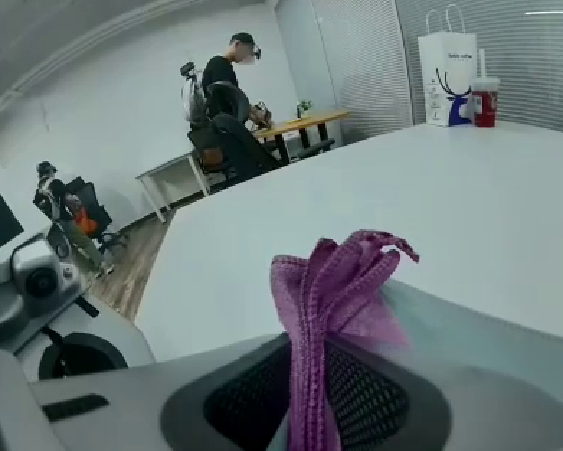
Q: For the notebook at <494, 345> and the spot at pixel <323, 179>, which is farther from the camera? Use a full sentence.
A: Between the notebook at <494, 345> and the spot at pixel <323, 179>, the greater distance from the camera belongs to the spot at pixel <323, 179>.
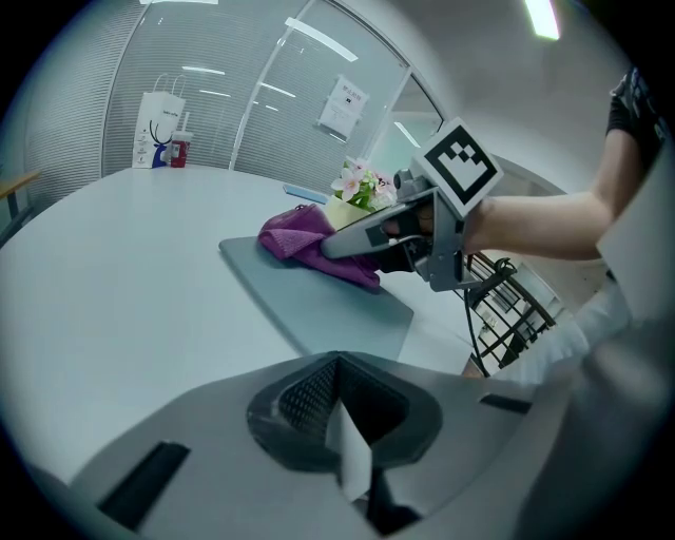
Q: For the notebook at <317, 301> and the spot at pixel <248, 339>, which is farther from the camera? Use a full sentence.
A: Between the notebook at <317, 301> and the spot at pixel <248, 339>, the greater distance from the camera belongs to the notebook at <317, 301>.
